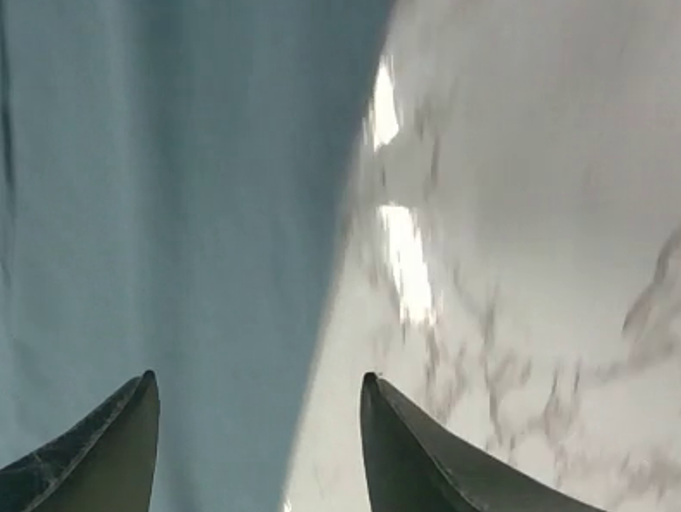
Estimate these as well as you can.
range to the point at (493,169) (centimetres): 17.4
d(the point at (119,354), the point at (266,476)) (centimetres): 7.3
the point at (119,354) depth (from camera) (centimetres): 25.1
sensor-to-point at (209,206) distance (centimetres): 20.8
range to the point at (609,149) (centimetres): 16.3
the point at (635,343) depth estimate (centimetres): 18.0
